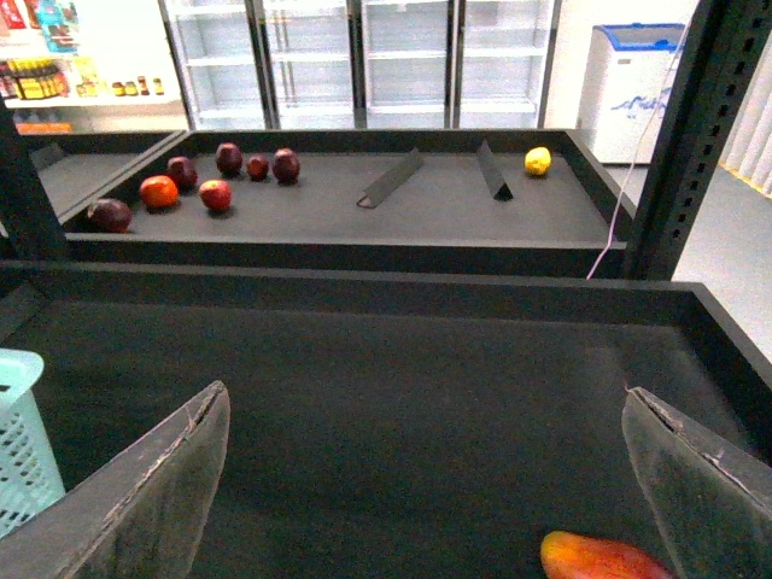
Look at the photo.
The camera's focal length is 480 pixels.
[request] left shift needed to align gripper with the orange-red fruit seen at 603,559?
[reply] nope
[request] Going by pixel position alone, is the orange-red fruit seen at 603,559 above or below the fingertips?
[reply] In the photo, the orange-red fruit seen at 603,559 is below the fingertips.
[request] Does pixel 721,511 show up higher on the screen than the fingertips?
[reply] Nope.
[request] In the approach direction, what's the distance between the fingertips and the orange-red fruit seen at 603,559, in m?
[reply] The orange-red fruit seen at 603,559: 0.177 meters.
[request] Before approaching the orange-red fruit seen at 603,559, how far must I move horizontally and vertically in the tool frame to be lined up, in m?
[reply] Move 0.188 meters to the right and 0.352 meters down.
